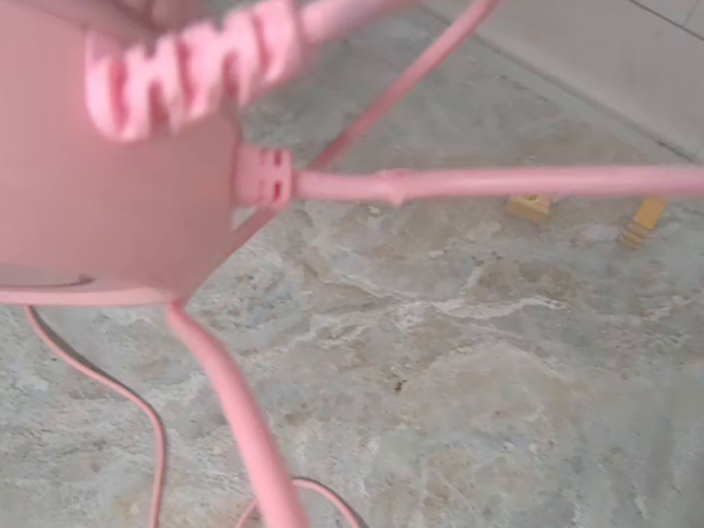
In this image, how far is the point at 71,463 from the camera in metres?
0.39

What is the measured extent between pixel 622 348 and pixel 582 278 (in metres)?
0.06

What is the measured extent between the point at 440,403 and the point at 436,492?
0.06 m

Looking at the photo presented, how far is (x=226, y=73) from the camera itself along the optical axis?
0.08 metres

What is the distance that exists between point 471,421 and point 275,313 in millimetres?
145

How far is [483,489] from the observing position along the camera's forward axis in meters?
0.39

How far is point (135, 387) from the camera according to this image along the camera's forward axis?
41.4 centimetres

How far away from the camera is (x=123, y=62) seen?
8.5 centimetres

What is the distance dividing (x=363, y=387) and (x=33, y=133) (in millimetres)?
354

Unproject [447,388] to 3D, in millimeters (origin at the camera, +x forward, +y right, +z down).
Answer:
(426, 63, 79)

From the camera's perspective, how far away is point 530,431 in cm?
41.4

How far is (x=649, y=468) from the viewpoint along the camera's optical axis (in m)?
0.41

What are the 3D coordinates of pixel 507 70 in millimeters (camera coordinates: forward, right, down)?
(568, 129, -144)

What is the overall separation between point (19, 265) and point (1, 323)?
383 mm

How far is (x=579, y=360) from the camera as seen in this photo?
44.1cm

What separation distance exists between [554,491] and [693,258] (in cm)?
20.9

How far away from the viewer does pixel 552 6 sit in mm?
556

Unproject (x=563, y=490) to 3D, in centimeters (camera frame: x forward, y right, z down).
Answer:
(39.6, 13.3, 13.5)
